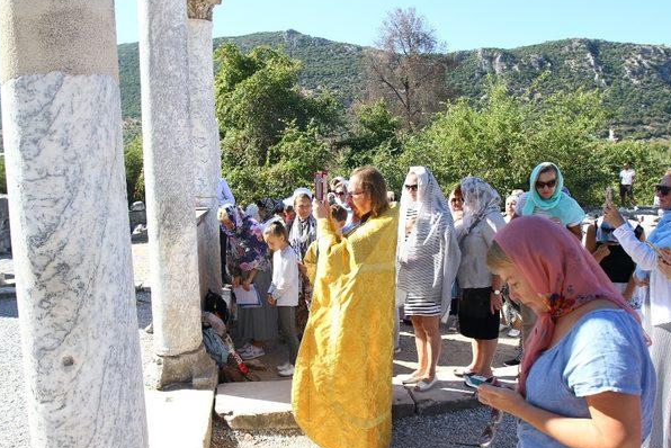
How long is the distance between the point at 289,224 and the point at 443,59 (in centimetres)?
3388

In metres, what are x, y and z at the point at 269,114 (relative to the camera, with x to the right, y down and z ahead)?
(-2.39, -3.99, 21.39)

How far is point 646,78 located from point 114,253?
7022 cm

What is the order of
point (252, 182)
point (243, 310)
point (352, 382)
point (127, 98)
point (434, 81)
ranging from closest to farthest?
point (352, 382) < point (243, 310) < point (252, 182) < point (434, 81) < point (127, 98)

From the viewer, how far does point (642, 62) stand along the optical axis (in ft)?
209

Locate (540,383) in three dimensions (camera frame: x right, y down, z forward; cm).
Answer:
(58, 45, 165)

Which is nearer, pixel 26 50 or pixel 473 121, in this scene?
pixel 26 50

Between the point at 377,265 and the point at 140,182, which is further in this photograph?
the point at 140,182

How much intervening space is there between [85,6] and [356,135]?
70.7 feet

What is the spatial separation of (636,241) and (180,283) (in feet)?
10.2

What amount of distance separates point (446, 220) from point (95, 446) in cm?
317

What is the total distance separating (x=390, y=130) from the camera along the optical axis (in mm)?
23218

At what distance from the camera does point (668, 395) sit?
10.7ft

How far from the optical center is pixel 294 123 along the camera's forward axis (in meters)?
20.2

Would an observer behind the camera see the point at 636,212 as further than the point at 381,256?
Yes

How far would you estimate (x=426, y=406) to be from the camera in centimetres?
438

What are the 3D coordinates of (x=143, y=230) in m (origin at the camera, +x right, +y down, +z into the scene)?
(-5.37, 0.17, 16.48)

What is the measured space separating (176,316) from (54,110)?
284 centimetres

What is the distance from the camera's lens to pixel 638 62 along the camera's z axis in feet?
208

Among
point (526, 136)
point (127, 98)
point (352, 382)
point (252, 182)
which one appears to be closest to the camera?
point (352, 382)

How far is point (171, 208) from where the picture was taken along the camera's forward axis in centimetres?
436

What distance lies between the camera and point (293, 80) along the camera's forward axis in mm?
21788

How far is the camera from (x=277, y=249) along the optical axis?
521cm
